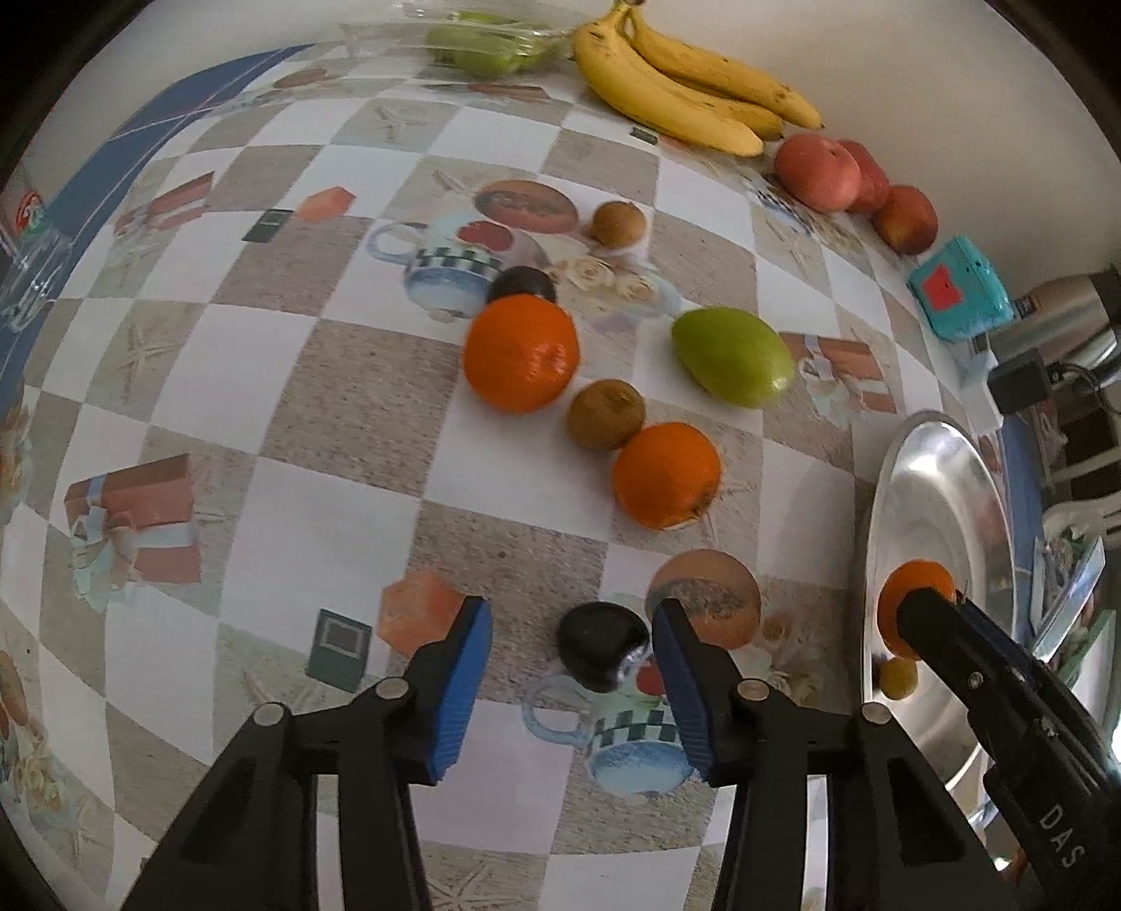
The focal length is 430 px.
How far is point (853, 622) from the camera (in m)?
0.160
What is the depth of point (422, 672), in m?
0.082
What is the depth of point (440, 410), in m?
0.149
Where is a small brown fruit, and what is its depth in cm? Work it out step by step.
Pixel: (604, 413)
Edges: (577, 443), (633, 387)
Size in the image = √((633 - 577)² + (443 - 387)²) = 79 px
Actual size ≈ 2.7 cm
Depth = focal length · actual size / size in the image = 430 · 2.7 / 79 = 14.7 cm
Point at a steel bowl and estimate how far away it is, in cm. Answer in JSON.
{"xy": [936, 507], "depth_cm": 21.1}
